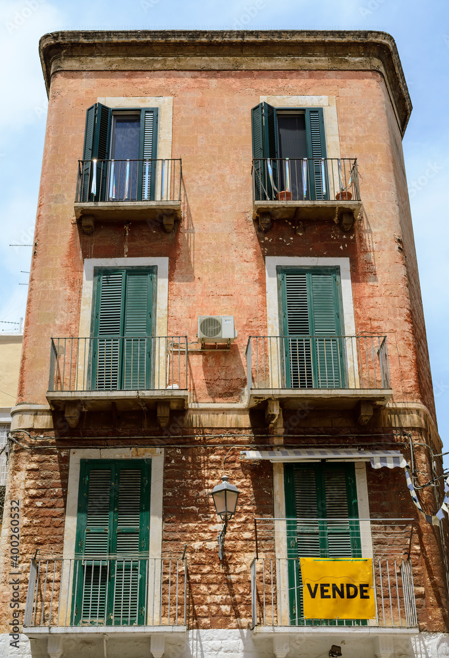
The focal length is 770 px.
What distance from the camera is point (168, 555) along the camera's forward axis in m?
12.4

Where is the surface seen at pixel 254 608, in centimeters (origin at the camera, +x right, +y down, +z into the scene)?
(46, 429, 1180)

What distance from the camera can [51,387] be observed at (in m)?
13.3

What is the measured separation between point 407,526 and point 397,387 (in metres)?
2.48

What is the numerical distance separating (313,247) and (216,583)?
21.0 ft

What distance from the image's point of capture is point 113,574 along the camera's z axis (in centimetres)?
1224

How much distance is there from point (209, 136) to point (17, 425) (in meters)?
6.89

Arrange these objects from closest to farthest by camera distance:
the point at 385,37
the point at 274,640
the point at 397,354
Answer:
the point at 274,640, the point at 397,354, the point at 385,37

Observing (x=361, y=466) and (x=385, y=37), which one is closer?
(x=361, y=466)

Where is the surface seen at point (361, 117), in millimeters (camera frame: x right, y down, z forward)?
(2851, -4396, 16000)

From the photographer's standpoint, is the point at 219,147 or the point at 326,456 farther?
the point at 219,147

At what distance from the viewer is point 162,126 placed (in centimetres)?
1575

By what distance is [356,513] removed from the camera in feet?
41.7

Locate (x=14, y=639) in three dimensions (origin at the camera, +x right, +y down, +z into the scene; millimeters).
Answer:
(-3254, 4827, 11953)

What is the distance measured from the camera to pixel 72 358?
1378 centimetres

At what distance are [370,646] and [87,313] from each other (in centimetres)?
741

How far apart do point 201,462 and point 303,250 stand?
453 centimetres

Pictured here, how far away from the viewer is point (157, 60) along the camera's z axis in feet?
53.8

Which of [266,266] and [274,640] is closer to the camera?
[274,640]

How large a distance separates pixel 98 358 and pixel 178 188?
12.6ft

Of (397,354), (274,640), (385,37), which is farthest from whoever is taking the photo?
(385,37)

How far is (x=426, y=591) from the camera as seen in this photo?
484 inches

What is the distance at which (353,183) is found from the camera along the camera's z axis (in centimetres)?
1520
